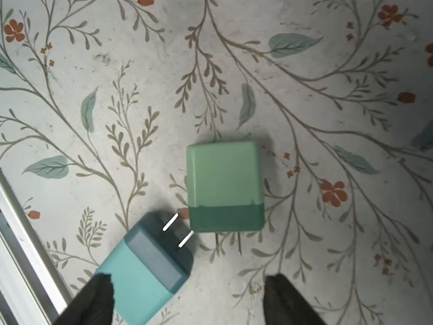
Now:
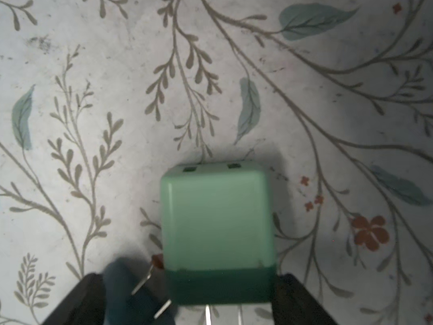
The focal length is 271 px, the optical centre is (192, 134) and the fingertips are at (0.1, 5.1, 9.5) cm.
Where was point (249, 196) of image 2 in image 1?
[246, 158]
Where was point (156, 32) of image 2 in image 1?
[183, 52]
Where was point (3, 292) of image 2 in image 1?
[68, 235]
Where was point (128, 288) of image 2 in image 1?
[160, 227]
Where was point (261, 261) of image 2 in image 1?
[253, 200]
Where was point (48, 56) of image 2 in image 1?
[108, 67]
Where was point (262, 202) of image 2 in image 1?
[254, 162]
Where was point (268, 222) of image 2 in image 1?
[258, 176]
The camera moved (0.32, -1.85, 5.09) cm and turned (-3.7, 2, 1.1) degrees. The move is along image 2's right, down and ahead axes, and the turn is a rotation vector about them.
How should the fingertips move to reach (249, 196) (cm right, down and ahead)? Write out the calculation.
In image 1: (246, 158)
Lens distortion: small
Corrected for the turn = (246, 158) rotated by (3.7, -2, -1.1) degrees = (236, 139)
Disparity in y = 139 - 196 = -57 px
Pixels from centre = 139 - 134 = 5 px
Depth = (focal length * move down - pixels from centre * move ahead) / disparity = (271 * (-1.85) - 5 * 5.09) / (-57) = (-501.35 - 25.45) / (-57) = -526.8 / (-57) = 9.2 cm
Right of the camera = (x - centre x) * depth / focal length = (249 - 192) * 9.2 / 271 = 1.9 cm
Down from the camera = (y - centre y) * depth / focal length = (196 - 134) * 9.2 / 271 = 2.1 cm
From the fingertips = (right, down, depth) - fingertips = (1.9, 2.1, 9.2) - (0.1, 5.1, 9.5) = (1.8, -3.0, -0.3) cm
Is that point where the fingertips would close? no
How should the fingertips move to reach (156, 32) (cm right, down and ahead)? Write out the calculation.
In image 1: (183, 52)
Lens distortion: small
Corrected for the turn = (183, 52) rotated by (3.7, -2, -1.1) degrees = (171, 33)
Disparity in x = 171 - 156 = 15 px
Pixels from centre = 171 - 192 = -21 px
Depth = (focal length * move right - pixels from centre * move ahead) / disparity = (271 * 0.32 - (-21) * 5.09) / 15 = (86.72 - (-106.89)) / 15 = 193.61 / 15 = 12.9 cm
Right of the camera ~ -1.7 cm
Down from the camera ~ -4.5 cm
From the fingertips = (right, down, depth) - fingertips = (-1.7, -4.5, 12.9) - (0.1, 5.1, 9.5) = (-1.8, -9.6, 3.4) cm
Is that point where the fingertips would close? no
